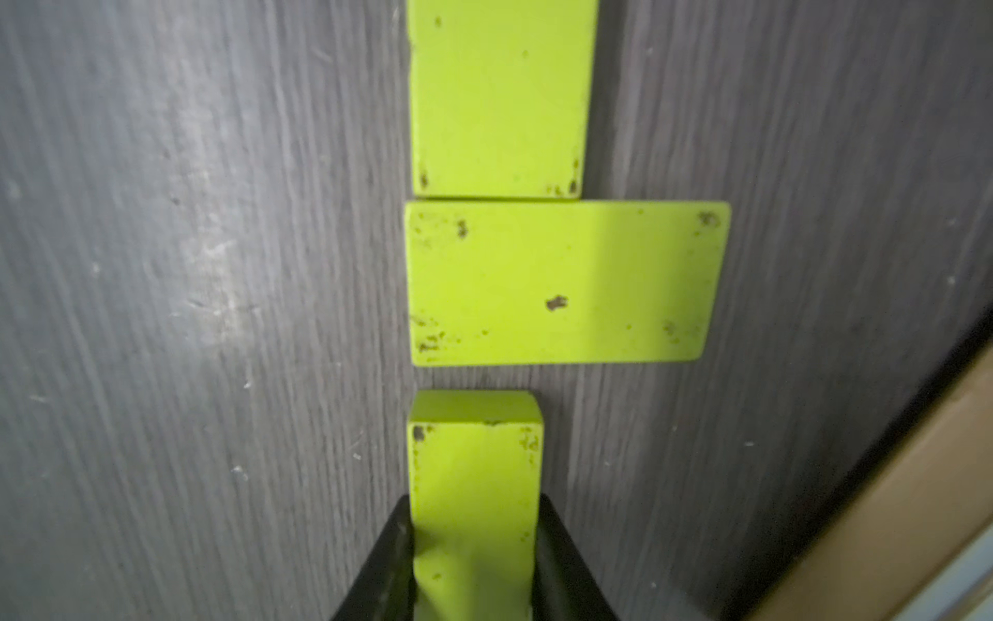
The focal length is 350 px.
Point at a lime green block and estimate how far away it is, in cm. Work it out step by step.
Position in the image: (477, 472)
Edge pixels: (409, 505), (539, 505)
Apparent size = 539 - 409 = 130 px
Real size: about 2.9 cm
Depth = focal length * real size / apparent size = 350 * 2.9 / 130 = 7.8 cm
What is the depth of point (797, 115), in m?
0.072
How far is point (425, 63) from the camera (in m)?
0.056
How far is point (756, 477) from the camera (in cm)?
9.7
